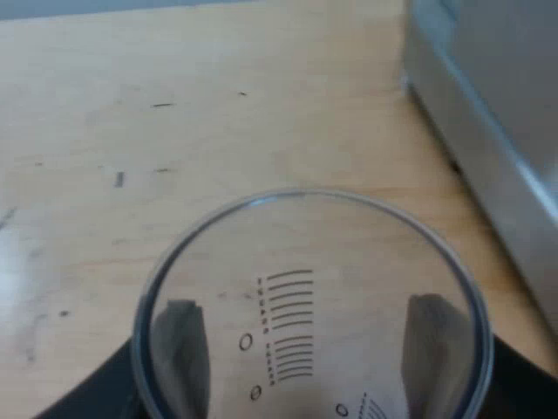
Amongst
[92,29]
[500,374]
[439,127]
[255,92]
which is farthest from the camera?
[92,29]

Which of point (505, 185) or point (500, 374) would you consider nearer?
point (500, 374)

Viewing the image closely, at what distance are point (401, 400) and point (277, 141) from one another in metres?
0.200

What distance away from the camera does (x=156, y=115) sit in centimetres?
31.6

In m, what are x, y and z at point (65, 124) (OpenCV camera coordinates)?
(-0.128, -0.057, 0.311)

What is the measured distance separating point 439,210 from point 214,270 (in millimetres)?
177

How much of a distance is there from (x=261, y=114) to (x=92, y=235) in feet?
0.402

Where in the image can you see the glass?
(314, 288)

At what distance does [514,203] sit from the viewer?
8.08 inches

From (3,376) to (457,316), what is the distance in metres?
0.176

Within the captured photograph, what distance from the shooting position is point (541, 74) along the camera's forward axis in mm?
187

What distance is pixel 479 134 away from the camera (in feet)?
0.749

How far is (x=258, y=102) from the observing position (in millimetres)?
324

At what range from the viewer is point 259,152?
11.40 inches

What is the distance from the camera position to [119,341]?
207mm

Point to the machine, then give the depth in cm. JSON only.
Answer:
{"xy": [497, 131], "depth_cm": 21.5}

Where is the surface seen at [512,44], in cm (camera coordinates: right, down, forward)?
(8.6, -6.8, 20.4)

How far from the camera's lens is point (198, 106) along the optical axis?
1.056ft

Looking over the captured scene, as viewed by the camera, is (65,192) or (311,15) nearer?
(65,192)
